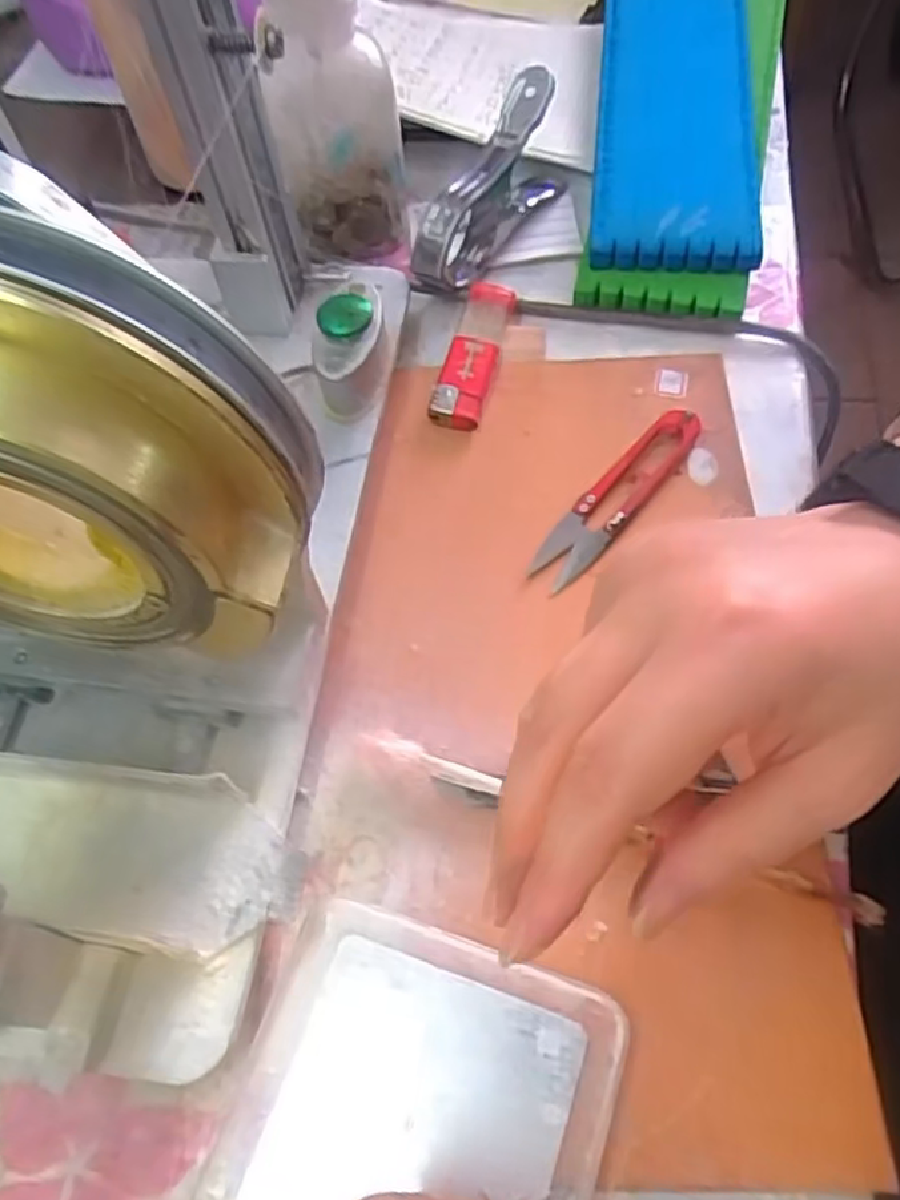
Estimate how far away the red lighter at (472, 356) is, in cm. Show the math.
Edges: (498, 284), (449, 428)
Actual span ≈ 7.0 cm
Span in the image = sqrt((498 - 449)^2 + (428 - 284)^2) = 152 px
Focal length ≈ 860 px
Depth = focal length * actual span / span in the image = 860 * 7.0 / 152 = 39.6 cm
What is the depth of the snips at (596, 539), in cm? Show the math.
Edges: (686, 410), (532, 578)
Actual span ≈ 9.6 cm
Span in the image = sqrt((686 - 532)^2 + (578 - 410)^2) = 228 px
Depth = focal length * actual span / span in the image = 860 * 9.6 / 228 = 36.2 cm
